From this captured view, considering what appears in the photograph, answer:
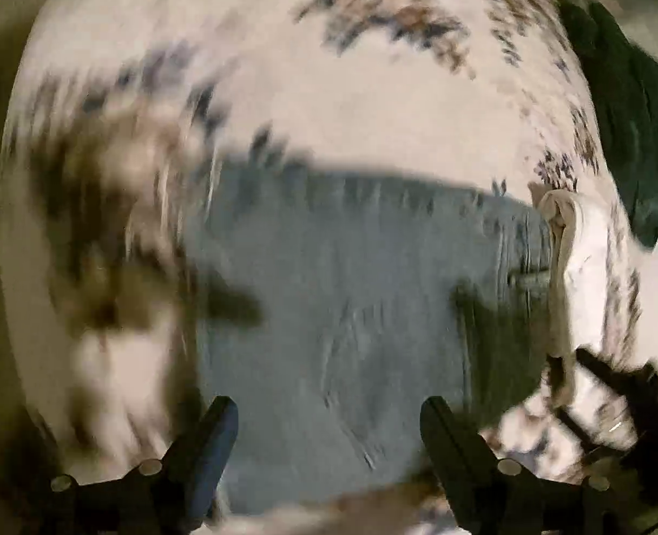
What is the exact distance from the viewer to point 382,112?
30.3 cm

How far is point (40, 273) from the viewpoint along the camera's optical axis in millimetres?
150

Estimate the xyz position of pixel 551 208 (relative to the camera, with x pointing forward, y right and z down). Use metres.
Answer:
(0.385, 0.311, -0.093)

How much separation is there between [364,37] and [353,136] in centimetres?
13.3

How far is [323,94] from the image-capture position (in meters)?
0.275

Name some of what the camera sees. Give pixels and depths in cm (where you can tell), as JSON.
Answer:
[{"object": "floral bedspread", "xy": [379, 103], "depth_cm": 30.2}, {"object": "dark green garment", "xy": [639, 141]}]

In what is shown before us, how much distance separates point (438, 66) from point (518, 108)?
0.629 ft

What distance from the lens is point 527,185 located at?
16.66 inches

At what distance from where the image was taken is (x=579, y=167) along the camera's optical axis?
1.860 feet

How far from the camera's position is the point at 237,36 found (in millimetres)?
234

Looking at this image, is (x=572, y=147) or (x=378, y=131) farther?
(x=572, y=147)

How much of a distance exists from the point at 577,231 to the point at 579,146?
0.434 m

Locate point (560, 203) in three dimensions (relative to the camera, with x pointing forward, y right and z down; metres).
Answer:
(0.372, 0.319, -0.099)

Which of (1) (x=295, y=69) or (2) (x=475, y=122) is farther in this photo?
(2) (x=475, y=122)

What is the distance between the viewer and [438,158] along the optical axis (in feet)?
1.091

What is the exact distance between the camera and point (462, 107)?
0.358 meters

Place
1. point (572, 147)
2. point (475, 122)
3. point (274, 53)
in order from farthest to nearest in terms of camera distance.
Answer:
point (572, 147) > point (475, 122) > point (274, 53)

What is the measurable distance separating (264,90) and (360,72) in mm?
108
